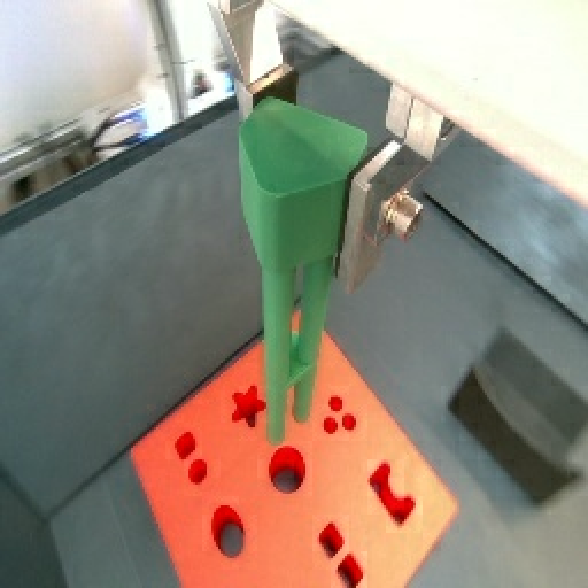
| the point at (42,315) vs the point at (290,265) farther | The point at (42,315). |
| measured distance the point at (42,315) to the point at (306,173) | 35.7 cm. |
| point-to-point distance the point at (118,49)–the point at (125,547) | 80.6 cm. |
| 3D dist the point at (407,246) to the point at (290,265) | 48.1 cm. |
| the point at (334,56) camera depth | 52.7 cm. |
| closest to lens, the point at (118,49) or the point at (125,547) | The point at (125,547). |
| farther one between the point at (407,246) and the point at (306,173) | The point at (407,246). |
